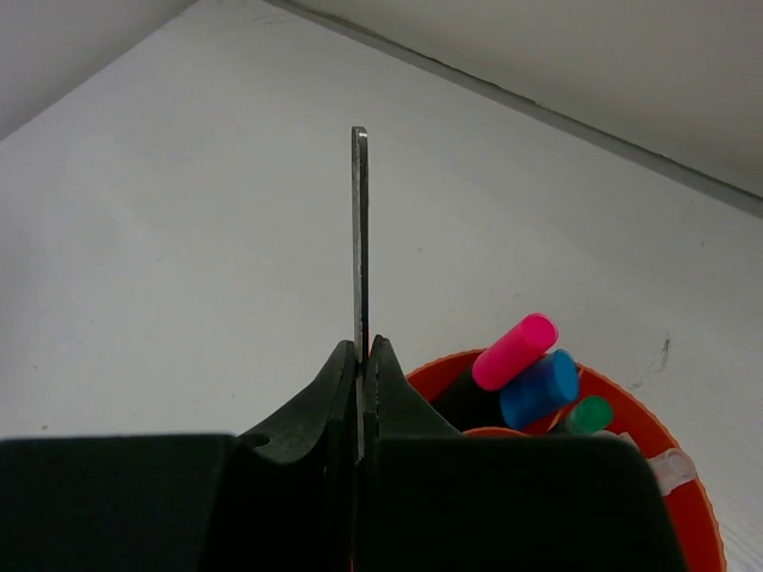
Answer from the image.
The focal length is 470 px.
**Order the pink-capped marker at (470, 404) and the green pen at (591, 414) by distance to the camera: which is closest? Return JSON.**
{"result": "green pen"}

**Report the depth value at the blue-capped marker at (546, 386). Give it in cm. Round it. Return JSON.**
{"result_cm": 19}

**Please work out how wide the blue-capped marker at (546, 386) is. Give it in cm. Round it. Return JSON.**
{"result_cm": 2}

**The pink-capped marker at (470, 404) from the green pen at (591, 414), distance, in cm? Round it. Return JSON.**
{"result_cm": 8}

